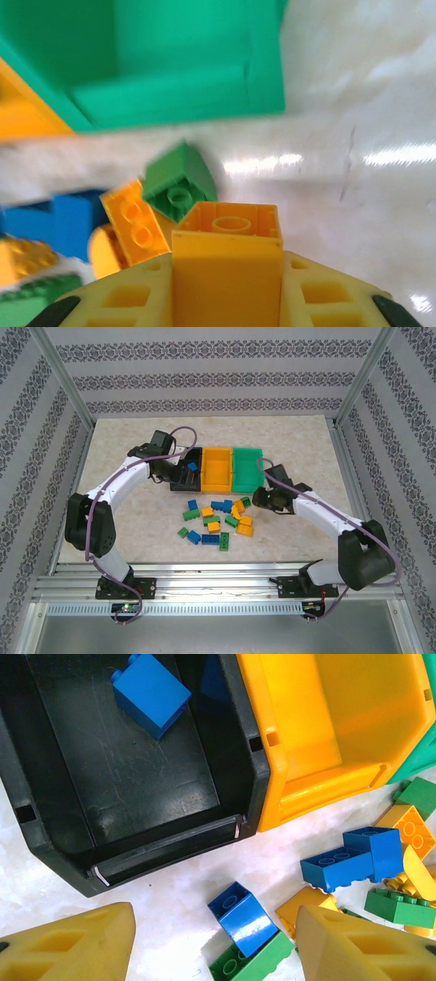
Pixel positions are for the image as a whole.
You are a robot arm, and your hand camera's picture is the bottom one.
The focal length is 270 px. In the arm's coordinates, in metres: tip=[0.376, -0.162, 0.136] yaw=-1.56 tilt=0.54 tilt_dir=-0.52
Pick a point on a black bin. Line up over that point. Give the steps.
Black bin: at (170, 851)
Where the gripper would land: (171, 863)
Offset right in the picture ≈ -0.005 m
Offset up in the picture ≈ 0.014 m
Picture right, in the arm's axes = (cos(yaw), sin(yaw)) = (cos(-1.56), sin(-1.56)) = (0.011, -1.000)
Picture up, in the arm's axes = (-sin(yaw), cos(yaw)) = (1.000, 0.011)
Move = offset right · picture right + offset up · picture up = -0.005 · (0.011, -1.000) + 0.014 · (1.000, 0.011) = (0.014, 0.005) m
Goal = tip + move = (0.376, -0.162) + (0.014, 0.005) = (0.390, -0.157) m
Length of the move = √(0.014² + 0.005²) = 0.015 m
Already lined up (within 0.02 m)? 0.015 < 0.02, so yes
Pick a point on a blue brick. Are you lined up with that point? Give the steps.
Blue brick: at (244, 919)
Where the gripper would land: (171, 863)
Offset right in the picture ≈ 0.049 m
Offset up in the picture ≈ -0.038 m
Picture right, in the arm's axes = (cos(yaw), sin(yaw)) = (cos(-1.56), sin(-1.56)) = (0.011, -1.000)
Picture up, in the arm's axes = (-sin(yaw), cos(yaw)) = (1.000, 0.011)
Move = offset right · picture right + offset up · picture up = 0.049 · (0.011, -1.000) + (-0.038) · (1.000, 0.011) = (-0.037, -0.049) m
Goal = tip + move = (0.376, -0.162) + (-0.037, -0.049) = (0.339, -0.211) m
Length of the move = √((-0.037)² + (-0.049)²) = 0.061 m
Lined up (within 0.02 m)? 0.061 ≥ 0.02, so no
